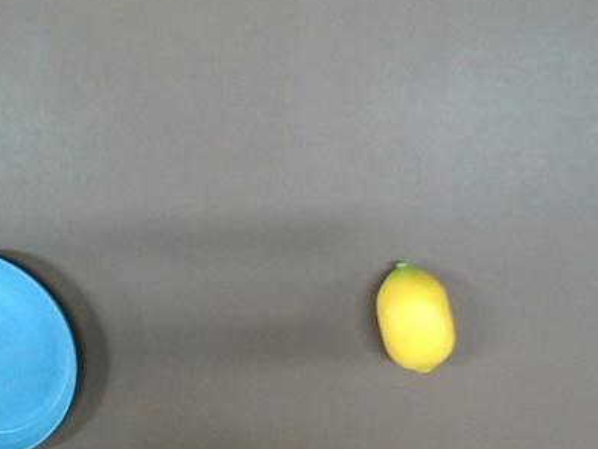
Please tell me the depth of the yellow lemon as seen from the camera. In mm, please. Roughly 445 mm
How much distance lies between the spot at x=35, y=8 and the spot at x=519, y=156, point to point (mm)? Roughly 426 mm
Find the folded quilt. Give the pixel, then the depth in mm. Not in this picture
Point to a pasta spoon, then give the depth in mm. Not in the image
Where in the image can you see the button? No button in view
What's the range from the camera to the spot at x=426, y=332 (mm)? Roughly 444 mm
